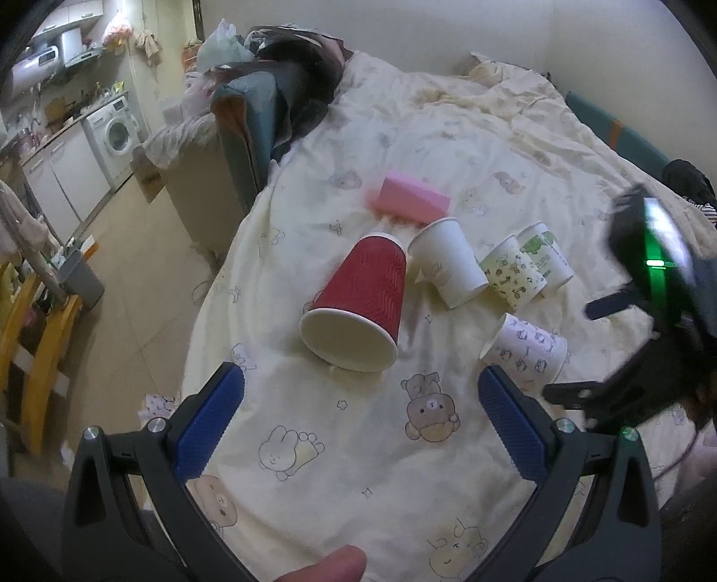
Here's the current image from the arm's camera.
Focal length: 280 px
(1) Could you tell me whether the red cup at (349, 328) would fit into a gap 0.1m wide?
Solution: Yes.
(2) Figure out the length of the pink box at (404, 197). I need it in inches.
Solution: About 3.8in.
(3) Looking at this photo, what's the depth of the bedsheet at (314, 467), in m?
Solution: About 0.184m.
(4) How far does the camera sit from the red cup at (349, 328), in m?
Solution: About 0.210m.
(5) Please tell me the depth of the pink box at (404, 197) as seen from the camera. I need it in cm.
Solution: About 36.1cm.
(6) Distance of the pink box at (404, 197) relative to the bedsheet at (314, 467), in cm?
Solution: About 33.5cm.
